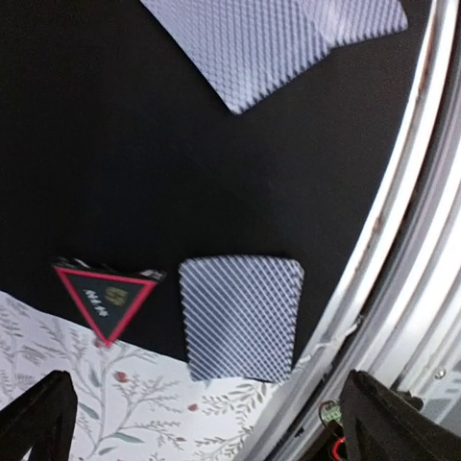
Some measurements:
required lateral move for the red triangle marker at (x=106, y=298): Left.
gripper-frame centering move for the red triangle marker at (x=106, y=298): 2.3in left; 1.1in down.
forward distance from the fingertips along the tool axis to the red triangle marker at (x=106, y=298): 3.3in.
